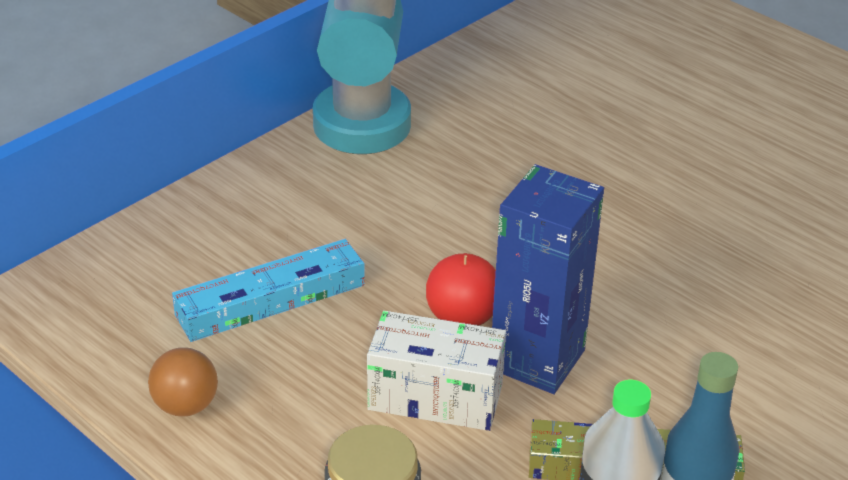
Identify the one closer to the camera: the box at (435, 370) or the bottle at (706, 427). The bottle.
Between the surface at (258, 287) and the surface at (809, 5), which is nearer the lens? The surface at (258, 287).
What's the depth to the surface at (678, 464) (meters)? ~1.21 m.
